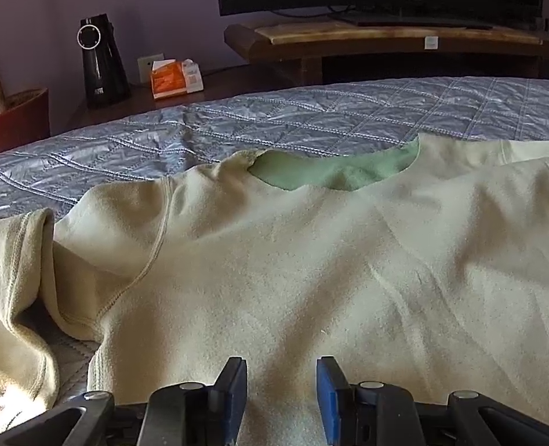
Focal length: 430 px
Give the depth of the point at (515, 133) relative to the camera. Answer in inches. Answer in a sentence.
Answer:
The camera is separated from the point at (515, 133) by 15.7 inches.
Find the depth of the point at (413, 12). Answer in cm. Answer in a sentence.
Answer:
The point at (413, 12) is at a depth of 110.2 centimetres.
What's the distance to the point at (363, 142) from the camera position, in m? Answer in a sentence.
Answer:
The distance between the lens and the point at (363, 142) is 0.384 metres.
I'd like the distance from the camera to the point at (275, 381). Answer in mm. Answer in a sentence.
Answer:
Measured from the camera, the point at (275, 381) is 172 millimetres away.
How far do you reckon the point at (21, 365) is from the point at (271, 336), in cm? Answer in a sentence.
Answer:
The real-world distance between the point at (21, 365) and the point at (271, 336) is approximately 12.9 centimetres.
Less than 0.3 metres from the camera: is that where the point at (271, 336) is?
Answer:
Yes.
